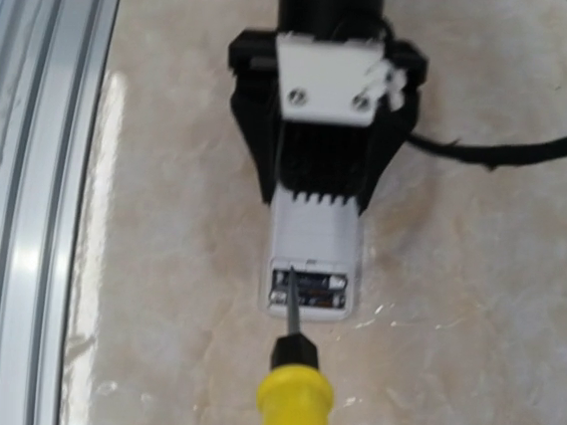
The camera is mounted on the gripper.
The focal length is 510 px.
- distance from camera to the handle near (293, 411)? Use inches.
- approx. 4.1 inches
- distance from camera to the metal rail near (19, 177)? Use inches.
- approx. 12.3 inches
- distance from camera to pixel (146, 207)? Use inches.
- approx. 12.5 inches
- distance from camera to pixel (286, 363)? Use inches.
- approx. 4.8 inches
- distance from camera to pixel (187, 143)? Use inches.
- approx. 13.0 inches
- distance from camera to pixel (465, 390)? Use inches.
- approx. 12.3 inches
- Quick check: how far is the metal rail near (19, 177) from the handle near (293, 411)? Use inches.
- approx. 11.0 inches
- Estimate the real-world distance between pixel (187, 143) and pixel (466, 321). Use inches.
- approx. 8.7 inches
